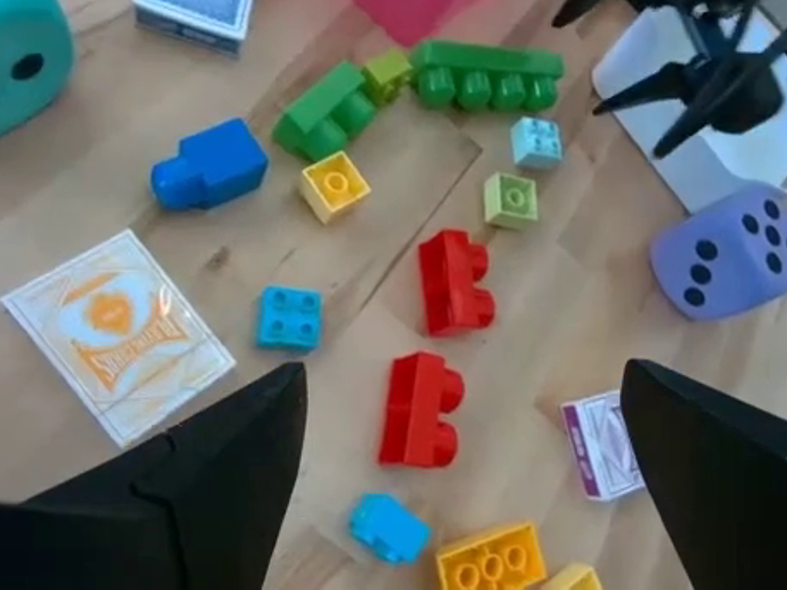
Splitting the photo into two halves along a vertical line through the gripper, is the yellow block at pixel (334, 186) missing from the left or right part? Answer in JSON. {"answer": "right"}
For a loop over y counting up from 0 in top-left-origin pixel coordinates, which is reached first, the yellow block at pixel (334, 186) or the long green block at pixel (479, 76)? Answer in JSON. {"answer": "the long green block"}
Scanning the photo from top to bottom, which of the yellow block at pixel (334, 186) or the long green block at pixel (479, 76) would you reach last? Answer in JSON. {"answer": "the yellow block"}
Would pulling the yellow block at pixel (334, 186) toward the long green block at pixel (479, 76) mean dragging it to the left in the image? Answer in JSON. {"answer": "no"}
